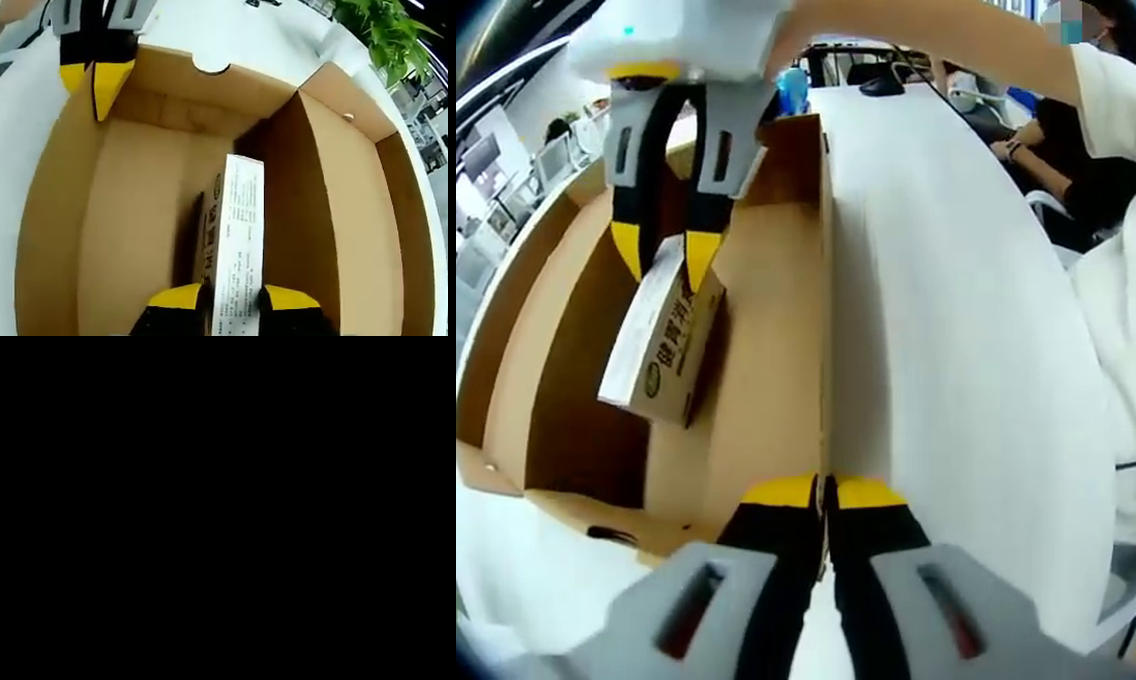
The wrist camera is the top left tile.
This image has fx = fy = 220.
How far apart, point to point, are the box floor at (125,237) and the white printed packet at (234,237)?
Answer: around 3.5 inches
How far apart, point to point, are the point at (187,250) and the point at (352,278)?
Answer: around 4.8 inches
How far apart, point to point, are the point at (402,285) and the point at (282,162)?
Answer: around 7.0 inches
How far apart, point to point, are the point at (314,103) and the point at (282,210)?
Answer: around 3.7 inches
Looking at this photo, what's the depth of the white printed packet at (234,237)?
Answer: around 4.5 inches
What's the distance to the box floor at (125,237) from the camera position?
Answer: around 5.8 inches
